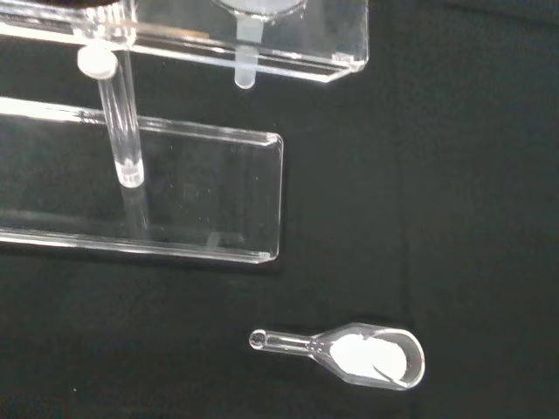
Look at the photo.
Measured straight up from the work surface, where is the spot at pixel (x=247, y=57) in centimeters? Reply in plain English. Its height is 17.7 cm.
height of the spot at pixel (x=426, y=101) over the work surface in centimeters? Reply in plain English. Its height is 0.0 cm.
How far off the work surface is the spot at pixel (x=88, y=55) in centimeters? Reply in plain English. It's 15.6 cm up.
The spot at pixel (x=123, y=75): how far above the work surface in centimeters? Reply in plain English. It's 12.0 cm up.
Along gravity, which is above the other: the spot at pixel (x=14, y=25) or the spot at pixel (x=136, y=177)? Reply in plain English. The spot at pixel (x=14, y=25) is higher.
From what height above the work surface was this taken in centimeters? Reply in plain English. It's 32.6 cm up.
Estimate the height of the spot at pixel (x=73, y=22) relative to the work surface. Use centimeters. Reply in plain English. Its height is 17.6 cm.
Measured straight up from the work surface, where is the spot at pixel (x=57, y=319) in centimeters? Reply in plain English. Its height is 0.0 cm.
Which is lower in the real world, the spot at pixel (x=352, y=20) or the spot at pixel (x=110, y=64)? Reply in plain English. The spot at pixel (x=110, y=64) is lower.
